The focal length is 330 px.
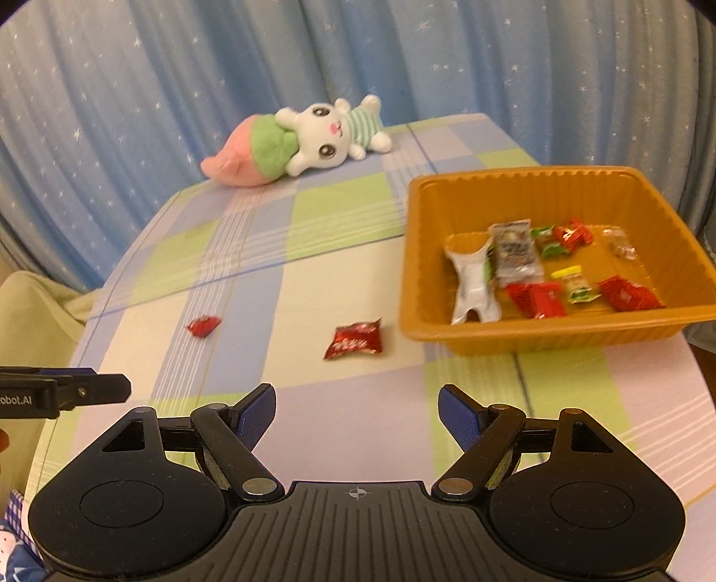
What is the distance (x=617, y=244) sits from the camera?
259 millimetres

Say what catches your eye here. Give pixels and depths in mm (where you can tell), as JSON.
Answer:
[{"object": "orange tray", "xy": [529, 193], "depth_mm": 302}, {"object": "pale cushion", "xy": [31, 322]}]

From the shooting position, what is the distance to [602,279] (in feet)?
0.838

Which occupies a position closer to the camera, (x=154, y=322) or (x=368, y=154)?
(x=154, y=322)

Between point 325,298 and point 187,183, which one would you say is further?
point 187,183

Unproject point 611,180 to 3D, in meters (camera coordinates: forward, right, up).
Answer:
(0.264, 0.275, 0.140)

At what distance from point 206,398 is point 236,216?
343 mm

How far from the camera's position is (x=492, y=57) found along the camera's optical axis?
1.932 ft

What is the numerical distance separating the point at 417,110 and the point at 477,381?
67.6cm

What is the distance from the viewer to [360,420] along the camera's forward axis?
24.2 centimetres

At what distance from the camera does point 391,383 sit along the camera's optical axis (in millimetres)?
257

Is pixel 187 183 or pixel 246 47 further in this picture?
pixel 187 183

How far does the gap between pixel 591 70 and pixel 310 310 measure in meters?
0.824

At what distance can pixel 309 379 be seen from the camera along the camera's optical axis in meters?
0.280

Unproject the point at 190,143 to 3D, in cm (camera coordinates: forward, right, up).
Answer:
(71.1, -42.7, 43.0)

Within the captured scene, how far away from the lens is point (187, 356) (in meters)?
0.340

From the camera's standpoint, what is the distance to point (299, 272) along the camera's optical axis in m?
0.379

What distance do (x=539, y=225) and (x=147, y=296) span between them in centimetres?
54.8
